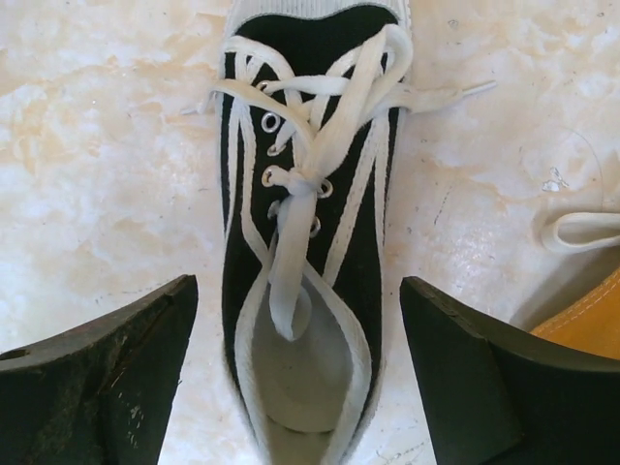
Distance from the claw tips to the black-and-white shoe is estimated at 8 centimeters.
